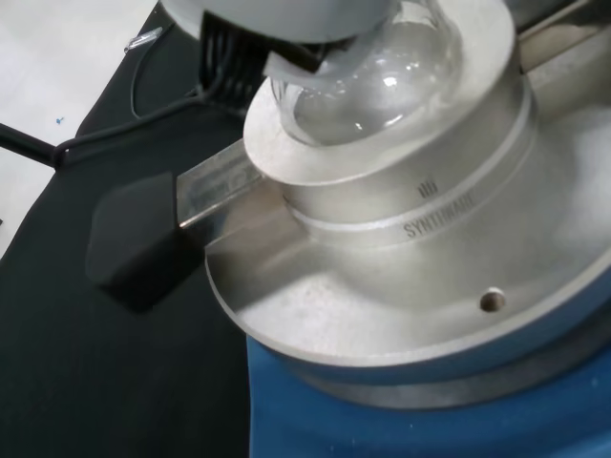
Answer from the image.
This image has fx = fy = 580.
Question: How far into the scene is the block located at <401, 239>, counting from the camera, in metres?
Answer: 0.150 metres.

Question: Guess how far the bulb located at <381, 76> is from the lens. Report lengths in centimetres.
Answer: 15.2 centimetres.

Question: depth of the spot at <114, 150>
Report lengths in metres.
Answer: 0.481 metres.

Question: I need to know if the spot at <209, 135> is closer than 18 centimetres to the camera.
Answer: No.

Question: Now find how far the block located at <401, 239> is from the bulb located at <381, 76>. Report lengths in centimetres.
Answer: 4.3 centimetres.

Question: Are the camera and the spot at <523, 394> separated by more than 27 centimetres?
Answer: No.

